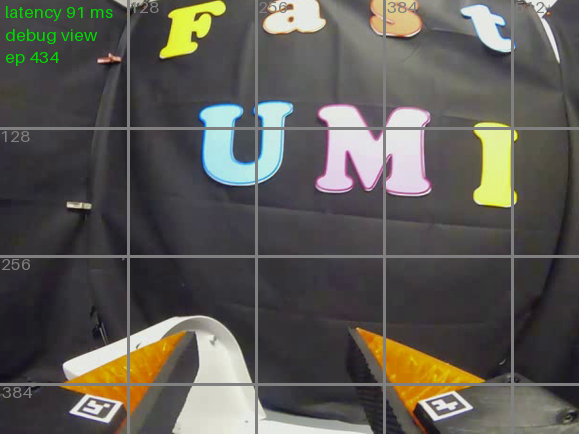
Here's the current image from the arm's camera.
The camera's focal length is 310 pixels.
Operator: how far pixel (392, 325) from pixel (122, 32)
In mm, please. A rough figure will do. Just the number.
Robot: 1962
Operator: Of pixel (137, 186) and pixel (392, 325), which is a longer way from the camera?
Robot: pixel (137, 186)
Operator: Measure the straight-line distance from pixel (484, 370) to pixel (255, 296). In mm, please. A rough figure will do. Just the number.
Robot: 831
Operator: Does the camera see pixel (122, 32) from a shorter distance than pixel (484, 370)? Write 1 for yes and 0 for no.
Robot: 0
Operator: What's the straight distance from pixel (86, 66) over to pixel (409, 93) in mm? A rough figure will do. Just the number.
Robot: 1356
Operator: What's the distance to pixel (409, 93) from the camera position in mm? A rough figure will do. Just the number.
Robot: 842
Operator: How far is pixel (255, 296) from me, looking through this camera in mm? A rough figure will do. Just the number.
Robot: 923
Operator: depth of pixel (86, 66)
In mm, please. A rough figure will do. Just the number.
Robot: 1022
